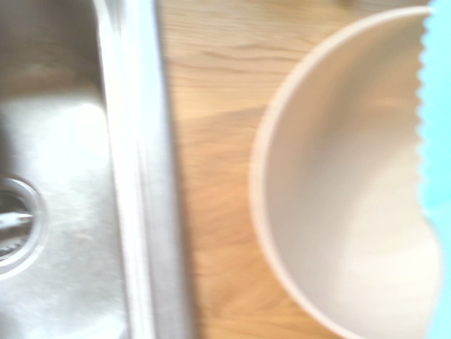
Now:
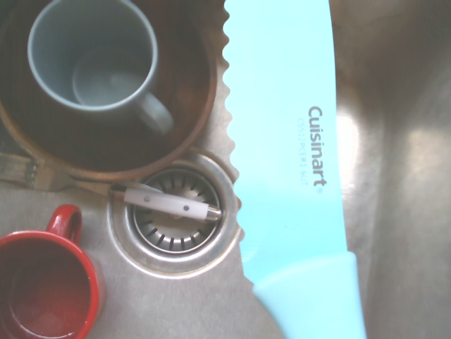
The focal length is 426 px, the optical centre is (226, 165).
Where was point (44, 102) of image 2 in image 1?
out of view
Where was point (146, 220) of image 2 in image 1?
out of view
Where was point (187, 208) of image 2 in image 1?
out of view
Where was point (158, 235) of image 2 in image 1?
out of view
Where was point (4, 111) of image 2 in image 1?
out of view
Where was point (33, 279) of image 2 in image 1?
out of view
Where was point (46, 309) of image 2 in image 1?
out of view
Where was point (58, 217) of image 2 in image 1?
out of view
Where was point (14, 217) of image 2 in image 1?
out of view
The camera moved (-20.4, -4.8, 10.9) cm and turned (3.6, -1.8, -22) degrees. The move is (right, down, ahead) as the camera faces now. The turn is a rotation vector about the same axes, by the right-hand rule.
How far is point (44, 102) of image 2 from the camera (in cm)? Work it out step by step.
Match in image 1: out of view, so can't triangulate
Estimated depth ≈ 34.4 cm
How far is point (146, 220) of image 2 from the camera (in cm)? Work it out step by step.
Match in image 1: out of view, so can't triangulate
Estimated depth ≈ 36.0 cm
